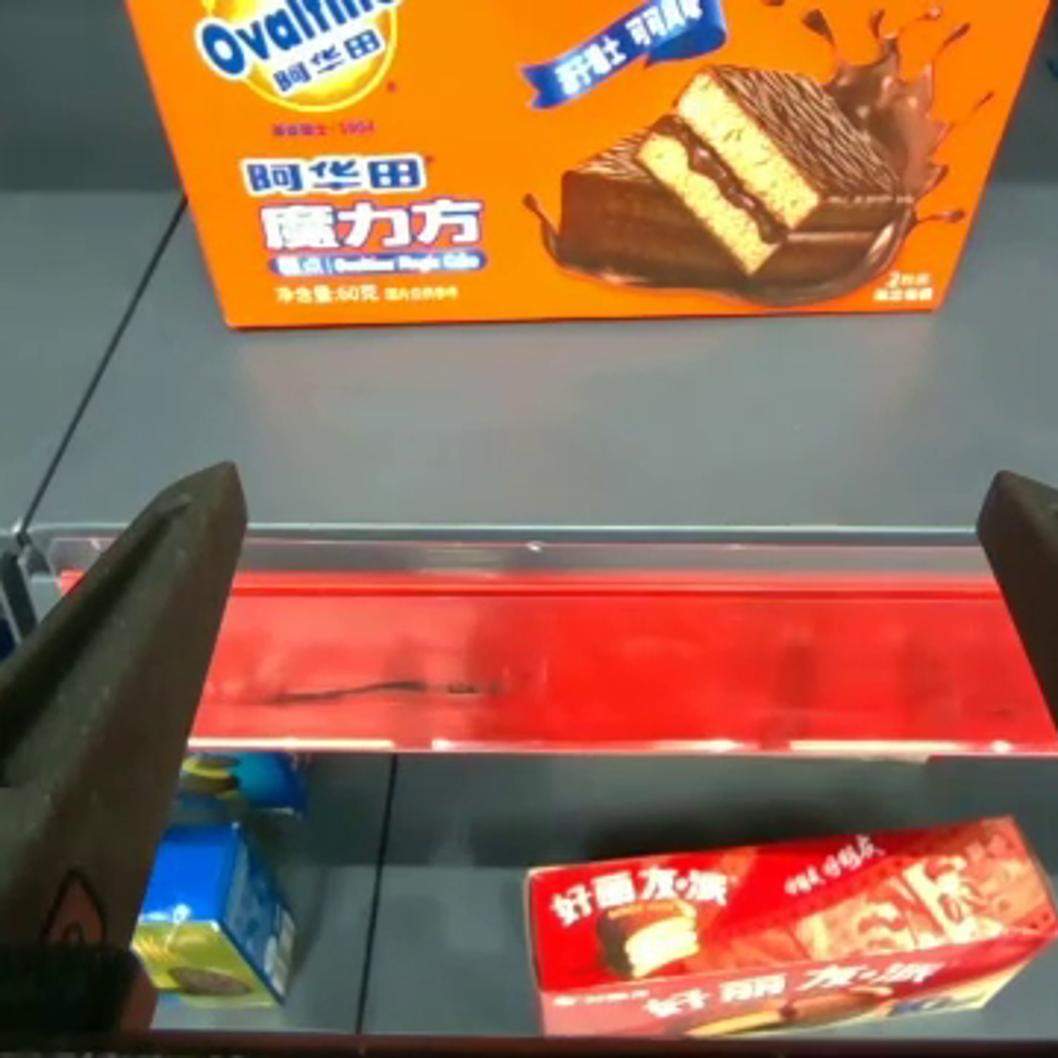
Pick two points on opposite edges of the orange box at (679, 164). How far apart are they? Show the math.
Real span ~ 18.8 cm
Opposite edges: (177, 164), (991, 164)
Span in the image = 991 - 177 = 814 px
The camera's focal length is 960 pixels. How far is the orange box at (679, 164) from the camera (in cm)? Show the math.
Distance = focal length * real span / span in the image = 960 * 18.8 / 814 = 22.2 cm
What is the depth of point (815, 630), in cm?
20.3
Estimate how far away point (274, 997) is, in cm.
52.3
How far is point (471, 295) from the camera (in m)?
0.25
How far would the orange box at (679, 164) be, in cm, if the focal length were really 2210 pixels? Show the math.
Distance = focal length * real span / span in the image = 2210 * 18.8 / 814 = 51.0 cm
